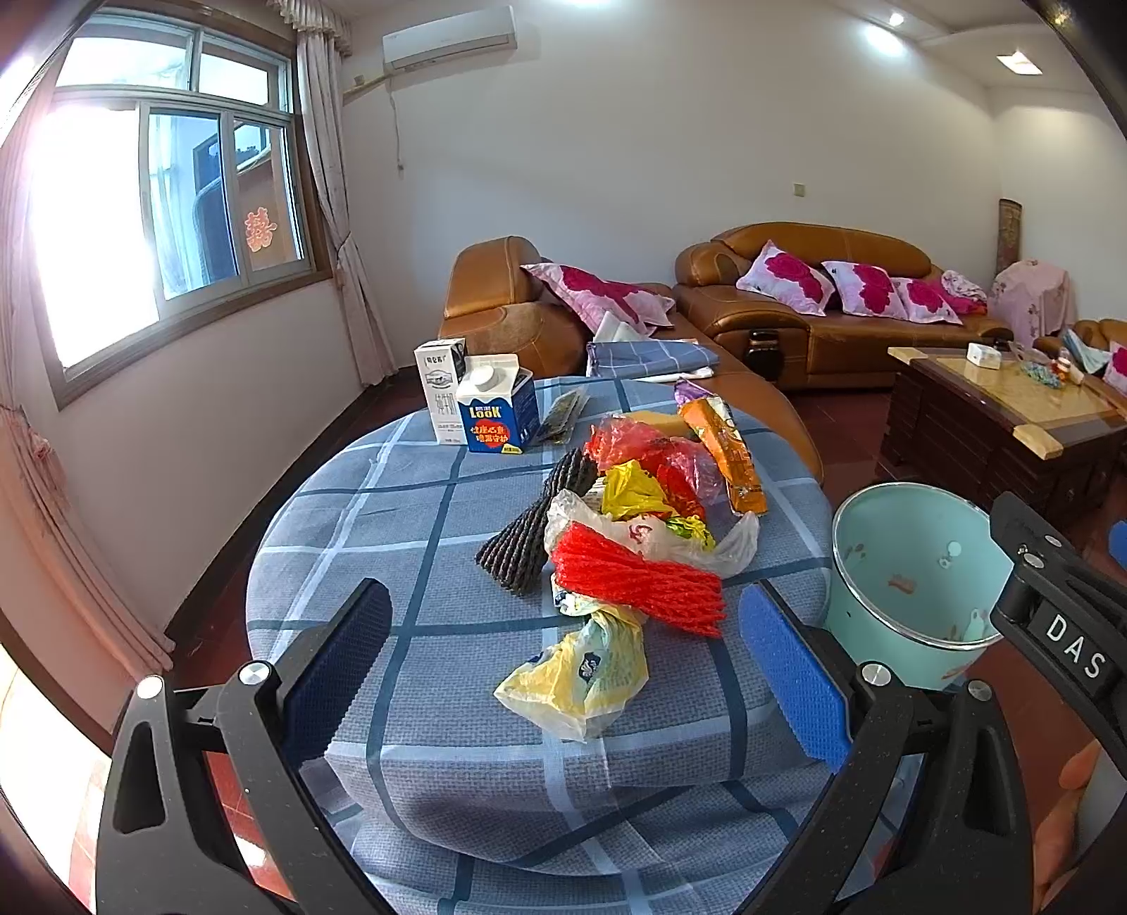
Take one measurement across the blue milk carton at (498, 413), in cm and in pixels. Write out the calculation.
Actual size ~ 11.4 cm
Edges: (494, 355), (502, 452)
Apparent size = sqrt((502 - 494)**2 + (452 - 355)**2) = 97 px
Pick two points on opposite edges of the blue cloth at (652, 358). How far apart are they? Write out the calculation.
Actual size ~ 38.3 cm
Edges: (588, 362), (717, 355)
Apparent size = sqrt((717 - 588)**2 + (362 - 355)**2) = 129 px
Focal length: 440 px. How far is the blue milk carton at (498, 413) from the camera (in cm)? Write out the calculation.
Depth = focal length * actual size / apparent size = 440 * 11.4 / 97 = 51.7 cm
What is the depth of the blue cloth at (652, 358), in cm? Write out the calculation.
Depth = focal length * actual size / apparent size = 440 * 38.3 / 129 = 130.6 cm
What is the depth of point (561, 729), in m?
0.19
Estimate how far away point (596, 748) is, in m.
0.19
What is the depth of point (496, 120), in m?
2.01
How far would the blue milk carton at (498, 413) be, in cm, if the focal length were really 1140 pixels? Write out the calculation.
Depth = focal length * actual size / apparent size = 1140 * 11.4 / 97 = 134.0 cm
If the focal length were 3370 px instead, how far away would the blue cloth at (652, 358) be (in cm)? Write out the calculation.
Depth = focal length * actual size / apparent size = 3370 * 38.3 / 129 = 1000.6 cm
